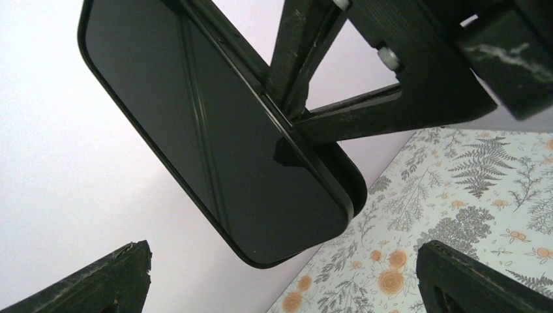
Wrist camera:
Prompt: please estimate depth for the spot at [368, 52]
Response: Approx. 57.4 cm.

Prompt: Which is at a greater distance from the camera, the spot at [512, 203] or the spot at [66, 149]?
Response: The spot at [512, 203].

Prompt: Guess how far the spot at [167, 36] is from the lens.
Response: Approx. 11.3 cm.

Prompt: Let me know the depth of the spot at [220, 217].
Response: Approx. 14.3 cm.

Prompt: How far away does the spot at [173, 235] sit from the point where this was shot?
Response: Approx. 42.6 cm.

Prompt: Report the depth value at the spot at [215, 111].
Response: Approx. 11.7 cm.

